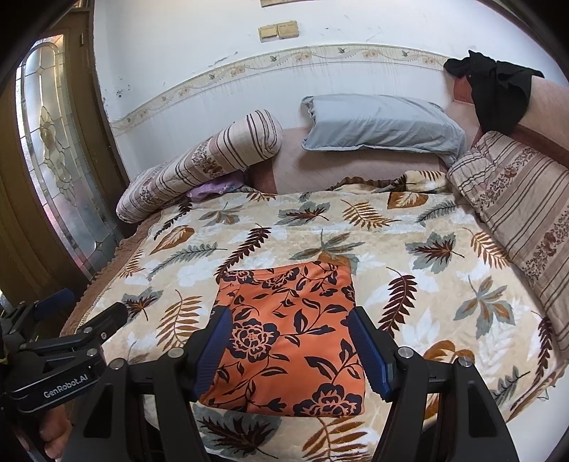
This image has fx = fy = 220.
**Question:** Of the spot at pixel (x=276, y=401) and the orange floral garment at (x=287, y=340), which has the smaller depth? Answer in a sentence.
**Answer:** Pretty sure it's the spot at pixel (x=276, y=401).

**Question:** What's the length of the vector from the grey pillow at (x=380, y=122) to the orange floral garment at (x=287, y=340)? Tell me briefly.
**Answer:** 25.6 in or so.

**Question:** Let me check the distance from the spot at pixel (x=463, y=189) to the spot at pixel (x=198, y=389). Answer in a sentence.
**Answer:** My estimate is 30.8 in.

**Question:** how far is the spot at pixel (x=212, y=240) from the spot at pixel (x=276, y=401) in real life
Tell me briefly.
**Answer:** Roughly 19.4 in in a straight line.

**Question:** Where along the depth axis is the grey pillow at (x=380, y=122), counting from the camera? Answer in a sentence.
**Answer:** I'd estimate 21.6 in.

